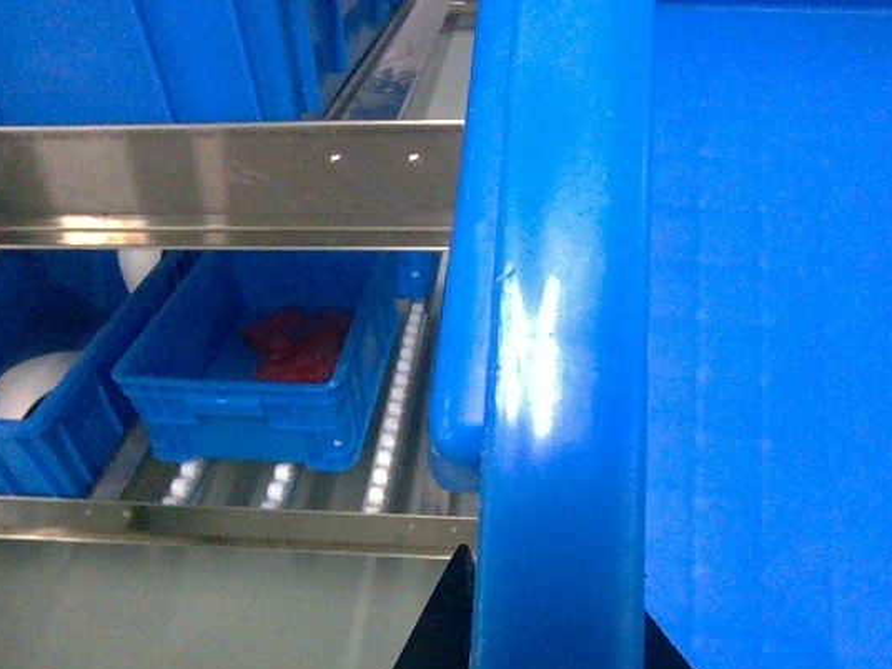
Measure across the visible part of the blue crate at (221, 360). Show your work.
True span ≈ 36.9 cm
Edge pixels: (124, 359), (387, 362)
Span in pixels = √((387 - 124)² + (362 - 359)²) = 263 px
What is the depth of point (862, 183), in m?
0.24
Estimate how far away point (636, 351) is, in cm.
6.7
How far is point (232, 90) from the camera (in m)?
0.45
